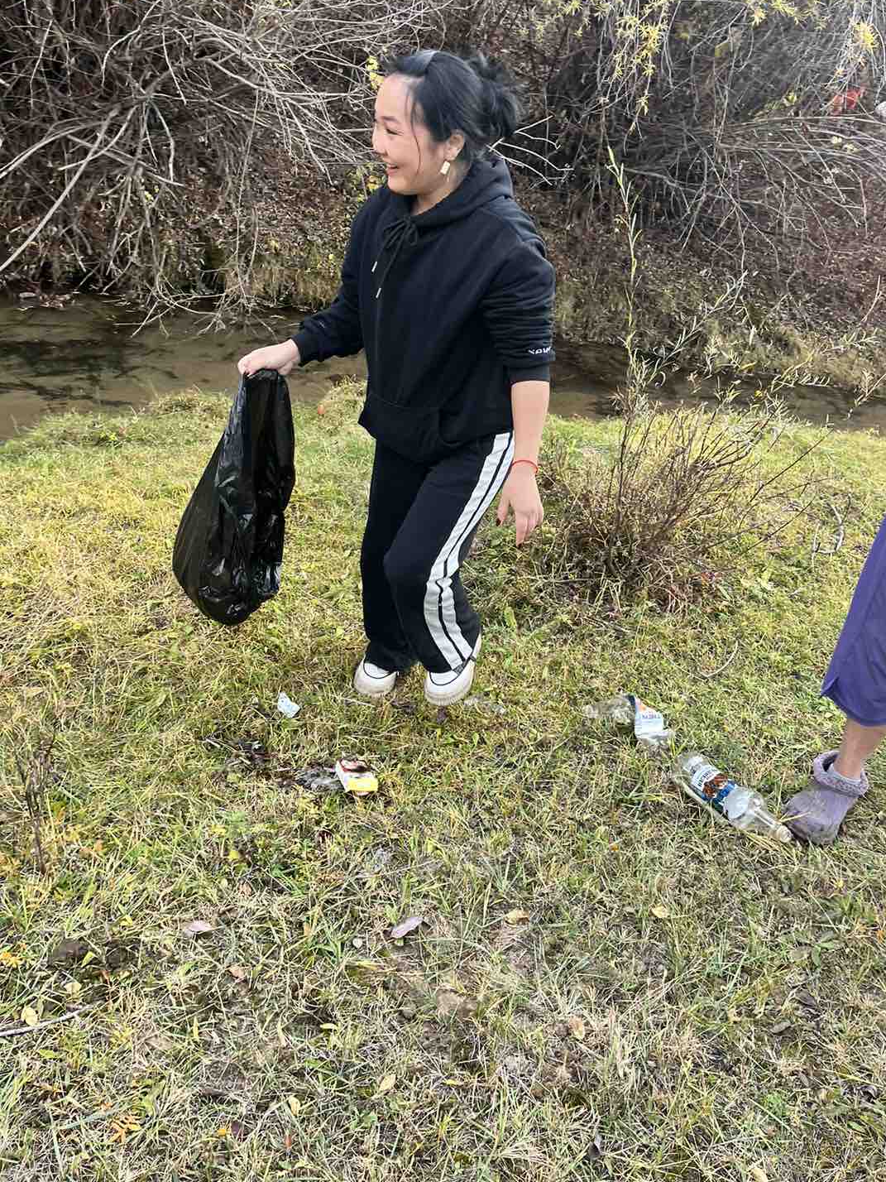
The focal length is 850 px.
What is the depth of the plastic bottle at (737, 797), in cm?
246.9
